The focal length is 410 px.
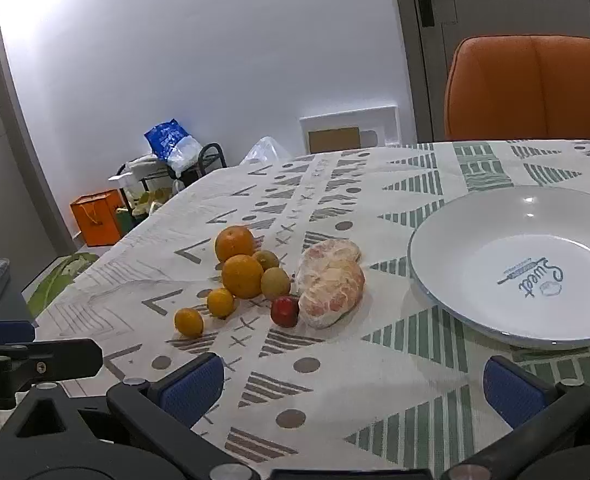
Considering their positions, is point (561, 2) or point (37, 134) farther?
point (37, 134)

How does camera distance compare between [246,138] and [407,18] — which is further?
[246,138]

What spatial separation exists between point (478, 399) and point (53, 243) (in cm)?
297.3

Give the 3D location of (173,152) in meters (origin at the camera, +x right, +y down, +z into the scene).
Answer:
(-0.617, -0.438, 1.948)

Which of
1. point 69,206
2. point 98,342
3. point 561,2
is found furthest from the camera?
point 69,206

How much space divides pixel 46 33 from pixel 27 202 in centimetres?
111.6

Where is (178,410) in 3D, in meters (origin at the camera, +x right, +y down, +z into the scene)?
(-0.034, 0.047, 0.103)

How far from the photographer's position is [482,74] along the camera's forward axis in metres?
0.705

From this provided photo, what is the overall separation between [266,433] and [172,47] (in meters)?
2.059

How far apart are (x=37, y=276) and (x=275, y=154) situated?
1.921m

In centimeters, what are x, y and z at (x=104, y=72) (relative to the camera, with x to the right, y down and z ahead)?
(-112.3, -95.8, 202.9)

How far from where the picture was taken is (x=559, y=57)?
668mm

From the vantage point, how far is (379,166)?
545 millimetres

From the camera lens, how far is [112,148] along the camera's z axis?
2278mm

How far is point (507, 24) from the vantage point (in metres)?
1.339

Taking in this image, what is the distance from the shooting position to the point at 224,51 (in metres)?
1.797

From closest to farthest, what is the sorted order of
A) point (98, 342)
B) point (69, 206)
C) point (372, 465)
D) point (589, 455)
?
point (589, 455), point (372, 465), point (98, 342), point (69, 206)

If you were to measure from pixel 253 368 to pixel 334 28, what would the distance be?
5.494 ft

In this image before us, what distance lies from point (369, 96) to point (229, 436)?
67.01 inches

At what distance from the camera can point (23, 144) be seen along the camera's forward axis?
2.189m

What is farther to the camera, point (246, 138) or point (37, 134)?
point (37, 134)

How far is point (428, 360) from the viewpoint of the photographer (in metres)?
0.242

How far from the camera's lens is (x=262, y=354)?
28.9cm
